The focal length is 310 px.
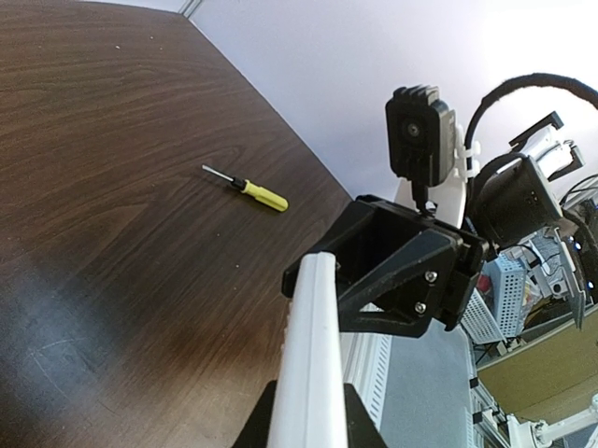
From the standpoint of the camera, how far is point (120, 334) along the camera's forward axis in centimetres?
20.8

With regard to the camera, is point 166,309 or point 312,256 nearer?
point 312,256

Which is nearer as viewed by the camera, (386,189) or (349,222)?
(349,222)

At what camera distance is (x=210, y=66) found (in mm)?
575

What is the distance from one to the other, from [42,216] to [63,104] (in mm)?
153

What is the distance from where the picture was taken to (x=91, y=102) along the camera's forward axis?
29.3 cm

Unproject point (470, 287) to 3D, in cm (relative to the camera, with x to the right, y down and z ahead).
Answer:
(10.2, 3.4, 17.7)

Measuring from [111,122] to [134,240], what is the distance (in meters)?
0.160

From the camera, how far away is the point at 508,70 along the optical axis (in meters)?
0.549

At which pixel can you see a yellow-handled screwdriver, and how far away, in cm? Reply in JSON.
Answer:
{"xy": [249, 189], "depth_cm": 42.5}

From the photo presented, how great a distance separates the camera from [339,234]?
17.9cm

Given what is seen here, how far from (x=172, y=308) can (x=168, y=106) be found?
30.1 cm

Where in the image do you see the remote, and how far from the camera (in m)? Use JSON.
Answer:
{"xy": [312, 355], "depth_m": 0.079}

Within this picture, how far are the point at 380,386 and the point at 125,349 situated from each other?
0.353 meters

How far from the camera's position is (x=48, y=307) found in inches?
6.76

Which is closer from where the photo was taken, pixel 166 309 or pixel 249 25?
pixel 166 309

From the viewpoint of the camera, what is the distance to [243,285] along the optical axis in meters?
0.340

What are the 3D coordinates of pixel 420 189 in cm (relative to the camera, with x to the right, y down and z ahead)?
(7.0, -2.8, 18.5)

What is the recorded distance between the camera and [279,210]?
0.471m
